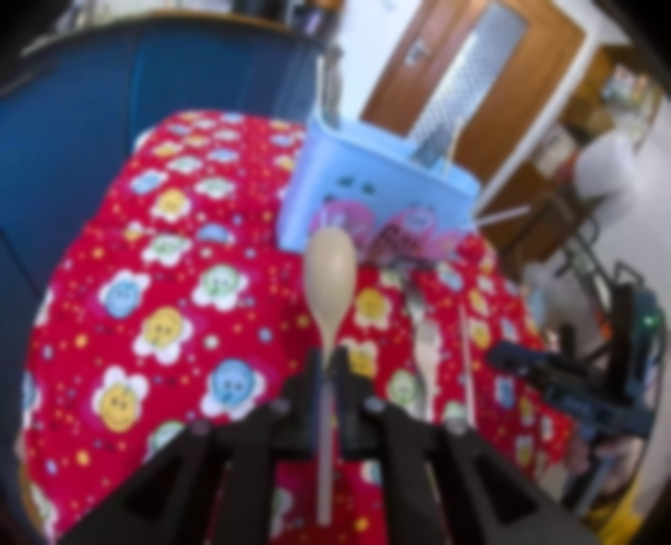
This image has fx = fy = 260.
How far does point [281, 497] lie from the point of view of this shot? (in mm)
108 mm

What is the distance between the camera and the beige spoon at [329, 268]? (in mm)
128 mm

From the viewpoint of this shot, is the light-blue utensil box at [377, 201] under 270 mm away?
yes

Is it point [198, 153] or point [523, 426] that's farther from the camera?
point [198, 153]

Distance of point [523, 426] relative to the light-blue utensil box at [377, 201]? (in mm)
275 mm

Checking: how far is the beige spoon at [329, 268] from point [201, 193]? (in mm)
173 mm

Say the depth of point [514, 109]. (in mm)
903 mm

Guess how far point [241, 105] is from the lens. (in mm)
746 mm

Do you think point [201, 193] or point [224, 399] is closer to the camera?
point [224, 399]

